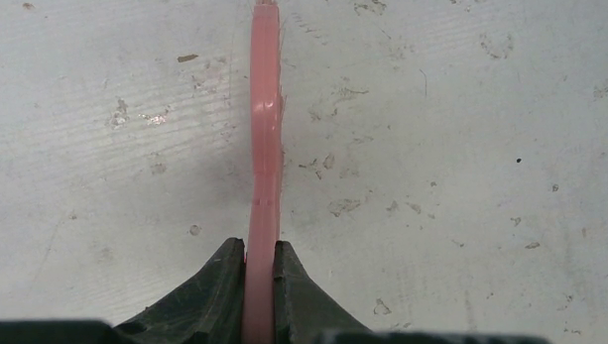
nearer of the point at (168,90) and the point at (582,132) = the point at (168,90)
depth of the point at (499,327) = 32.4 centimeters
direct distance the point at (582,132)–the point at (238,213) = 25.4 centimeters
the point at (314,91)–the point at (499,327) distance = 22.3 centimeters
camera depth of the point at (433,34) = 29.8 centimeters
